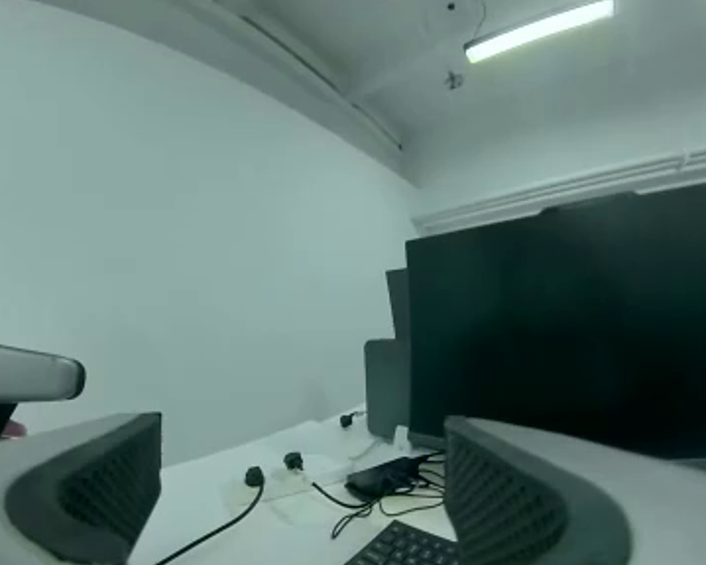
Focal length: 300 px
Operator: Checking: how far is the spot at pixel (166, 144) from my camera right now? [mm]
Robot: 1096
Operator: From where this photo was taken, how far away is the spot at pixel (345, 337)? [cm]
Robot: 200.7
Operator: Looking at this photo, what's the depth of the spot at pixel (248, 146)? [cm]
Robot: 152.1
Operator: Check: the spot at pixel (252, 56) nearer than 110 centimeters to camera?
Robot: No.
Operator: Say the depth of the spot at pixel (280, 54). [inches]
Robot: 81.8
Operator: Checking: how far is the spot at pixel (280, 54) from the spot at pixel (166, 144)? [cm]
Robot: 165.1
